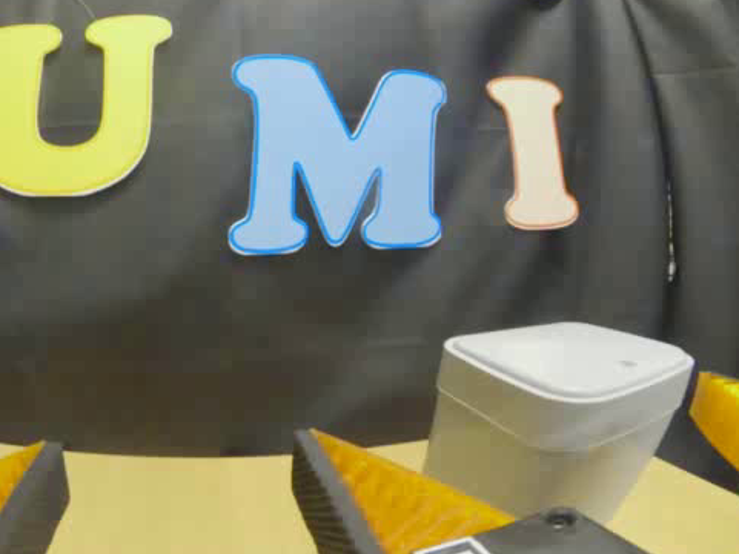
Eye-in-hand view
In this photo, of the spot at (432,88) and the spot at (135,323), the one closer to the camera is the spot at (135,323).
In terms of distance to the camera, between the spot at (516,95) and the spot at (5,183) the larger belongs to the spot at (516,95).
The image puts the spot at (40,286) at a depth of 635 mm.
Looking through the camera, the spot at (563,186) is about 1048 mm away.
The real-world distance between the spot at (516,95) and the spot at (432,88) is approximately 234 mm.
